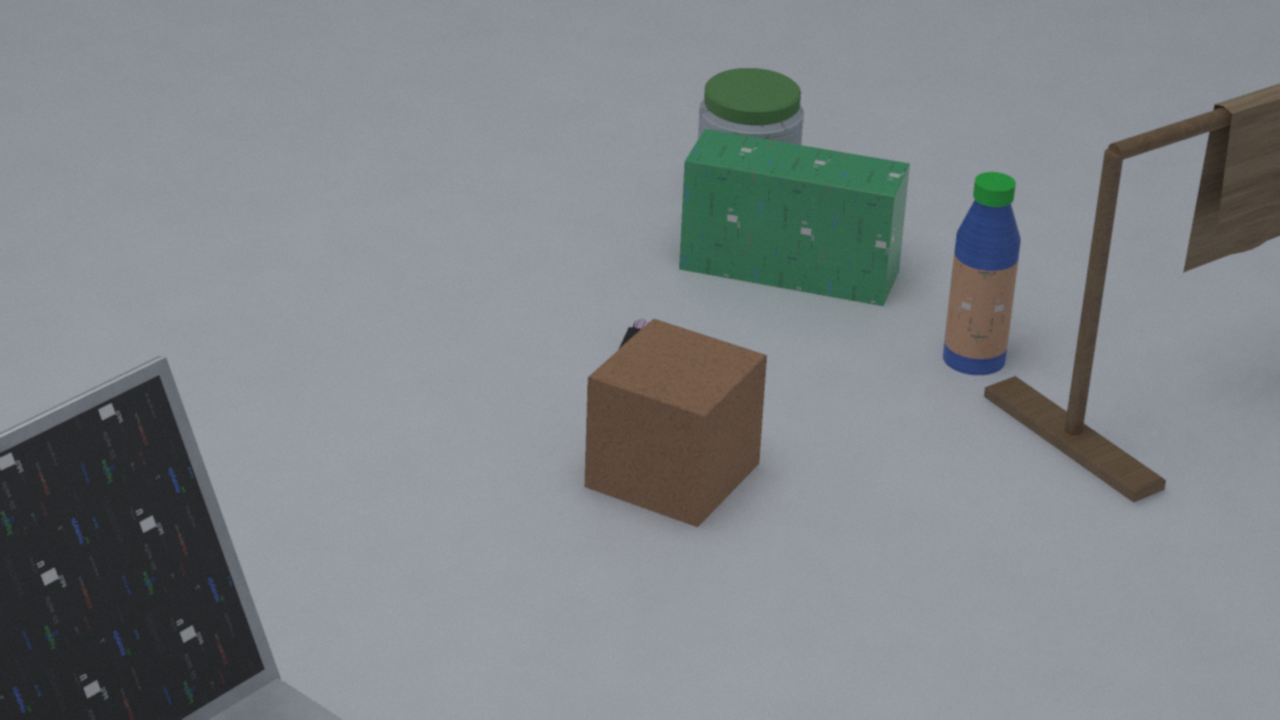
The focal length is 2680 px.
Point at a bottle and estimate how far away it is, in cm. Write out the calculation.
Location: (983, 279)
Endpoints: (971, 374), (996, 172)
Span in the image = √((996 - 971)² + (374 - 172)²) = 204 px
Actual span ≈ 15.8 cm
Depth = focal length × actual span / span in the image = 2680 × 15.8 / 204 = 207.6 cm
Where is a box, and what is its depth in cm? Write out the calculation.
Location: (793, 216)
Endpoints: (682, 198), (902, 235)
Span in the image = √((902 - 682)² + (235 - 198)²) = 223 px
Actual span ≈ 17.3 cm
Depth = focal length × actual span / span in the image = 2680 × 17.3 / 223 = 207.9 cm
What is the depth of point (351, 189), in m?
2.223
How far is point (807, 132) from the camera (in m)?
2.340
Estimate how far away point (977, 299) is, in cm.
197.7
